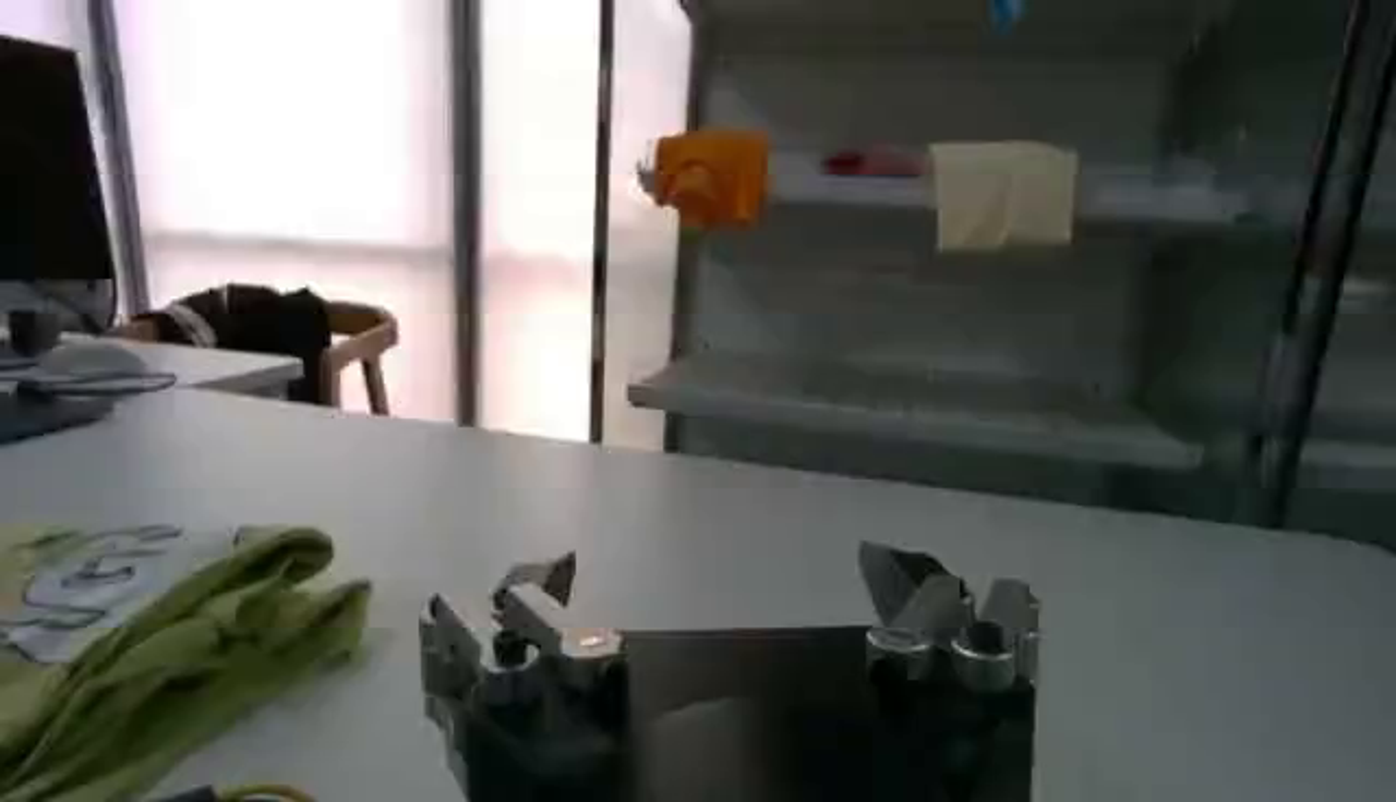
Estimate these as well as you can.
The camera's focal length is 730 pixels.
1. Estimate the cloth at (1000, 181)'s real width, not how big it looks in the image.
19.5 cm
